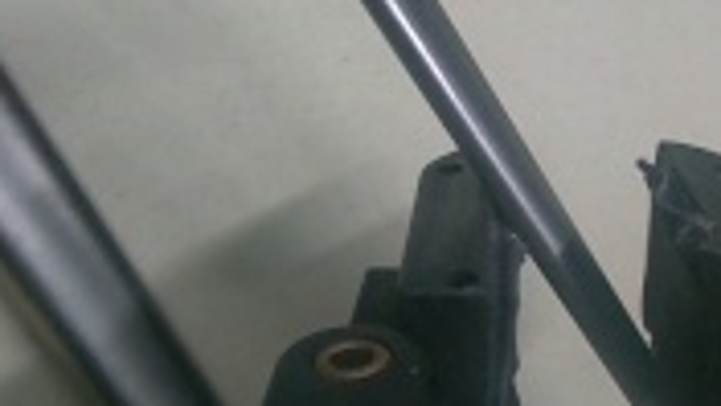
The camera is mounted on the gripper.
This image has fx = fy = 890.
[INFO] the spot at pixel <415, 149> depth value: 13.4 cm
[INFO] line length the spot at pixel <415, 149> to the spot at pixel <489, 272>: 5.7 cm
[INFO] camera distance the spot at pixel <665, 26> minus the spot at pixel <14, 153>: 7.0 cm
[INFO] the spot at pixel <354, 120> depth: 13.1 cm
[INFO] the spot at pixel <59, 10> depth: 11.8 cm
[INFO] the spot at pixel <428, 125> or the spot at pixel <489, 272> farther away: The spot at pixel <428, 125>
[INFO] the spot at pixel <14, 153> / the spot at pixel <665, 26> distance: 12.7 cm
